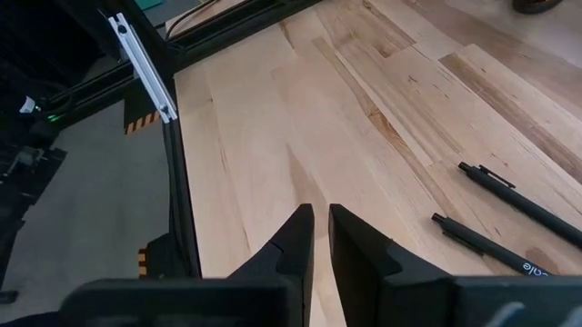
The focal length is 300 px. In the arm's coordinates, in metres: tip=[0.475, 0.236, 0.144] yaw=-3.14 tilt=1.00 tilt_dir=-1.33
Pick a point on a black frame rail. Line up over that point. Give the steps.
Black frame rail: pixel (188, 211)
Going straight down, the gripper lands at: (377, 290)
Gap right in the image ≈ -0.182 m
Gap up in the image ≈ 0.087 m
Image right, in the arm's axes = (cos(yaw), sin(yaw)) = (cos(-3.14), sin(-3.14)) = (-1.000, -0.002)
Image up, in the arm's axes = (-sin(yaw), cos(yaw)) = (0.002, -1.000)
Move = gap right × image right + gap up × image up = -0.182 × (-1.000, -0.002) + 0.087 × (0.002, -1.000) = (0.182, -0.087) m
Goal = tip + move = (0.475, 0.236) + (0.182, -0.087) = (0.657, 0.149) m
Distance to move = √(0.182² + (-0.087)²) = 0.202 m
Lined up to begin with (within 0.02 m)? 0.202 ≥ 0.02, so no
